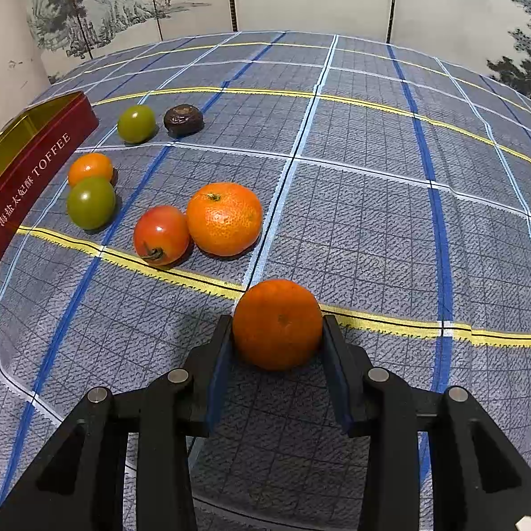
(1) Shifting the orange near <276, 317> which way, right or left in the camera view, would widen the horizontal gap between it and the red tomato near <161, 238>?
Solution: right
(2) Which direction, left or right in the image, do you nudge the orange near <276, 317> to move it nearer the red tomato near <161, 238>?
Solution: left
